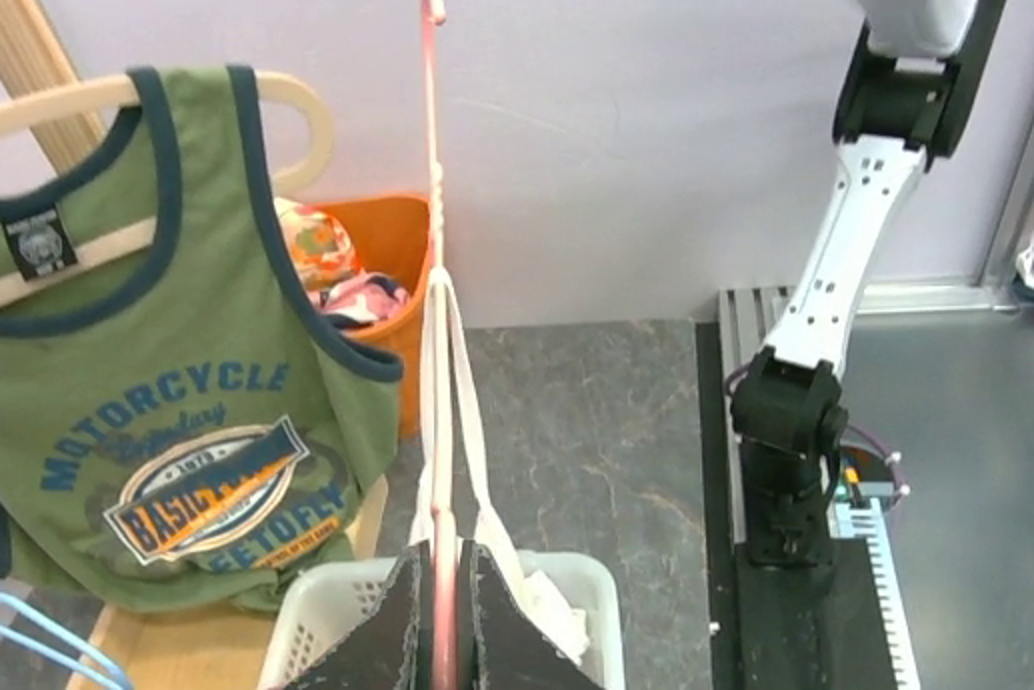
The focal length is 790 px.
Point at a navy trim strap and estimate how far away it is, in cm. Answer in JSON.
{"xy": [373, 363], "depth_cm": 65.9}
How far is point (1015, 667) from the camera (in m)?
0.59
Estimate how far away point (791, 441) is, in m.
0.64
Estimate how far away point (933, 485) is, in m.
0.71
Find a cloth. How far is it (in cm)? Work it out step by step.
Location: (169, 439)
Edge pixels: (25, 195), (229, 598)
Size in the image = √((229 - 25)² + (598 - 195)²) = 452 px
Real size ≈ 35.5 cm
Distance from the camera = focal length · real size / size in the image = 790 · 35.5 / 452 = 62.0 cm
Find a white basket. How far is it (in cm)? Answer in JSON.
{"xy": [333, 599], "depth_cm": 65.3}
